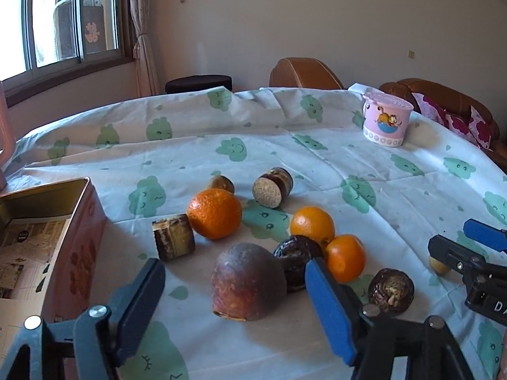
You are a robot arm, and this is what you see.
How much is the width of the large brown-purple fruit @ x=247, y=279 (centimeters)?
The large brown-purple fruit @ x=247, y=279: about 4.4 centimetres.
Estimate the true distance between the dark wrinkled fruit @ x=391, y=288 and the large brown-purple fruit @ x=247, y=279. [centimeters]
Around 10.2 centimetres.
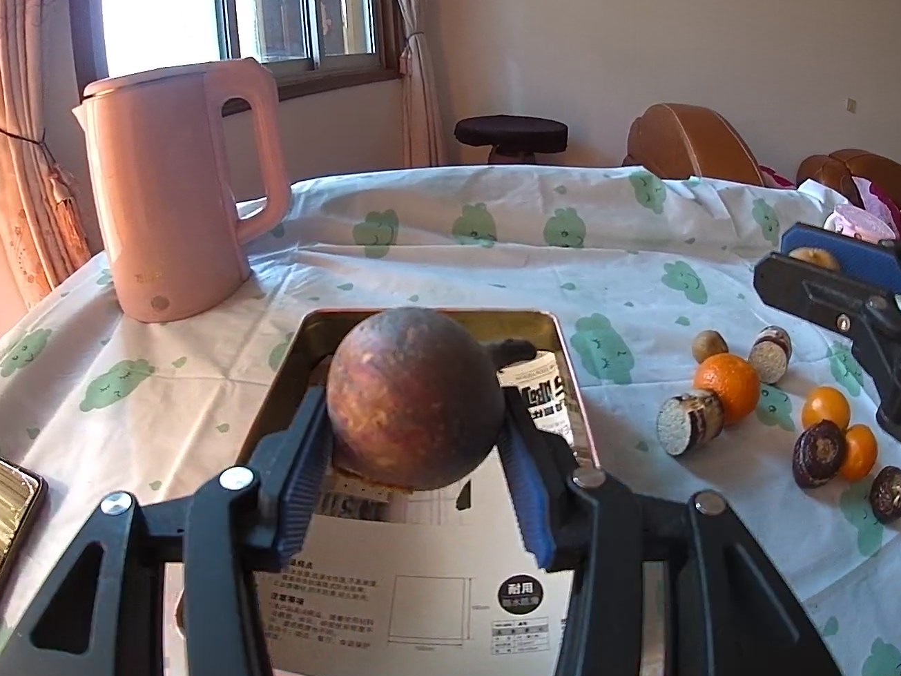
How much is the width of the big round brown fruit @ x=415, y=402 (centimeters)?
The big round brown fruit @ x=415, y=402: about 4.3 centimetres.
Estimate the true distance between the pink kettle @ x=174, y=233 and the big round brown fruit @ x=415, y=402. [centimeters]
Around 30.6 centimetres.
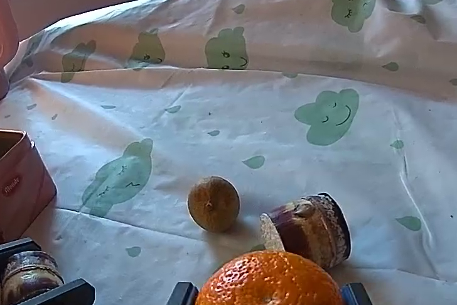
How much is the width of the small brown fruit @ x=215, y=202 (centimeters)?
The small brown fruit @ x=215, y=202: about 2.6 centimetres.
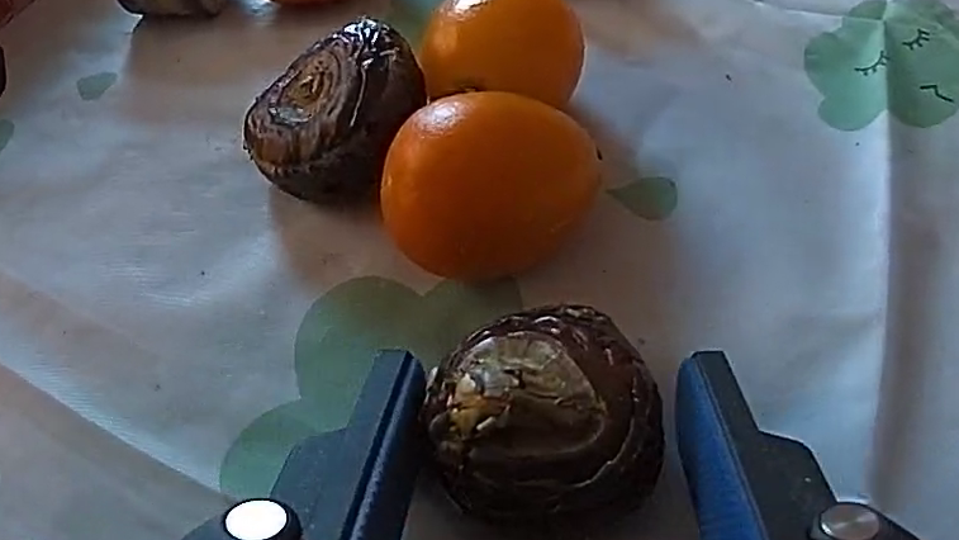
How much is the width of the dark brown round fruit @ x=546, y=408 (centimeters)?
The dark brown round fruit @ x=546, y=408: about 3.4 centimetres.
